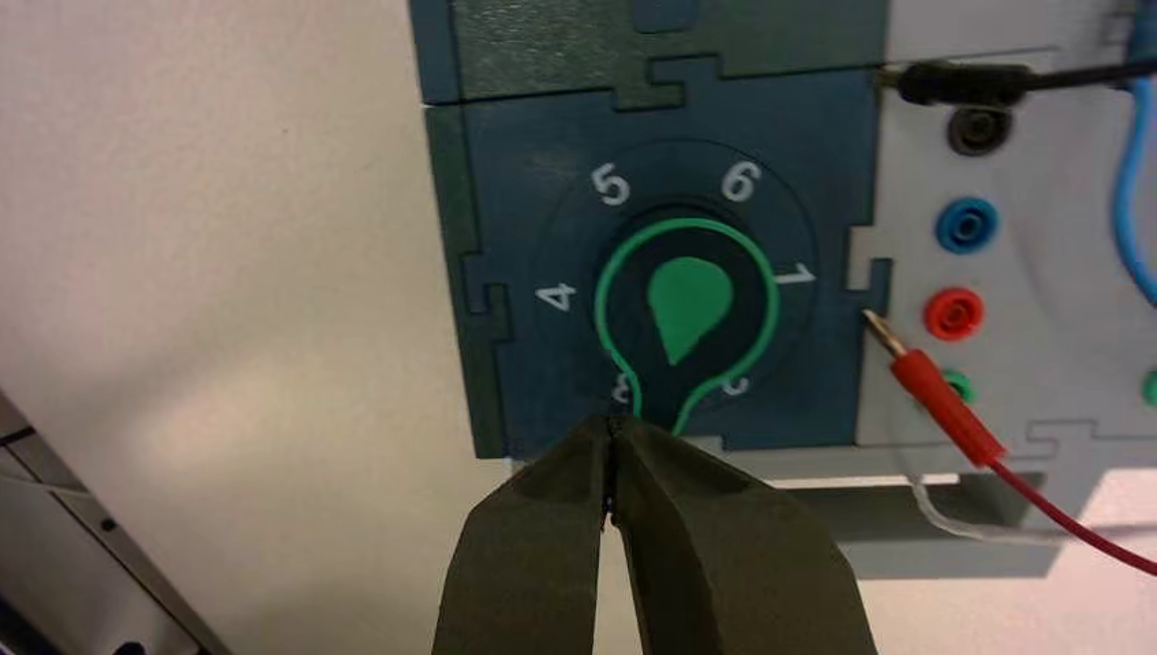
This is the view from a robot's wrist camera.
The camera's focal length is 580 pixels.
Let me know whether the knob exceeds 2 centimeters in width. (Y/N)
Y
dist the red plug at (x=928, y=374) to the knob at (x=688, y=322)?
5.8 centimeters
